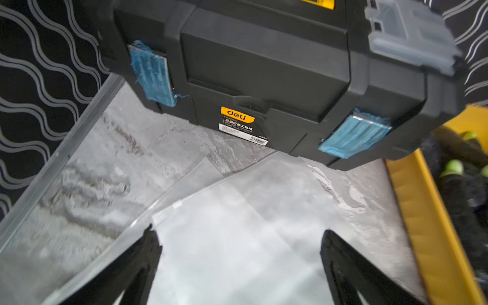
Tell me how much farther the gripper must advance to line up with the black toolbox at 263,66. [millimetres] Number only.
116
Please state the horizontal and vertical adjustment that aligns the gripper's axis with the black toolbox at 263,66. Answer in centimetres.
right: 2 / up: 8
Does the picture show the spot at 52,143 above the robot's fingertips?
yes
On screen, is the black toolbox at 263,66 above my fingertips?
yes
